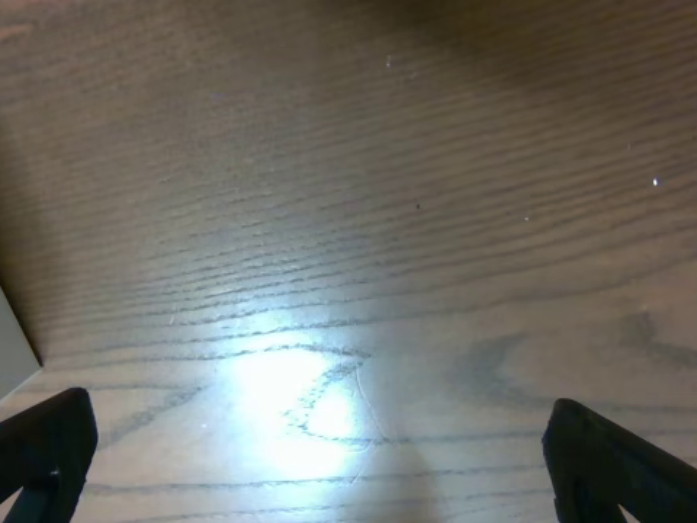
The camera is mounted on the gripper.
point (607,103) depth value - 200 millimeters
camera-to-point (540,445) distance - 244 millimeters
point (670,156)/point (478,438) farther from lens - point (478,438)
depth reading for point (86,438) - 92 millimeters
camera-to-point (132,302) distance - 226 millimeters
point (443,318) camera depth - 226 millimeters
